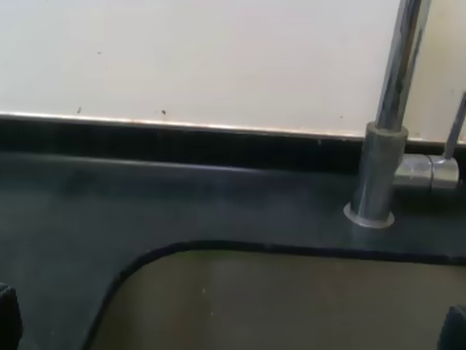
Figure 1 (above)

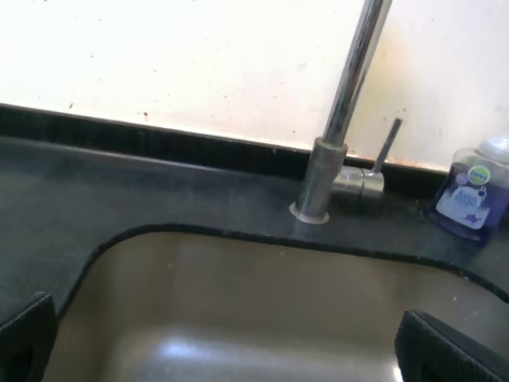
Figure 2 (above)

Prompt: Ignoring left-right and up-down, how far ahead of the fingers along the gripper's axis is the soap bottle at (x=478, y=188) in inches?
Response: Around 12.0 inches.

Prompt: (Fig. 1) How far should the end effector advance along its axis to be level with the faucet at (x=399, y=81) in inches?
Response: Around 11.4 inches.

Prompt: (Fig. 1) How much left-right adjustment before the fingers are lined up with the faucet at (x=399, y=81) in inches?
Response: Right: 5.4 inches.

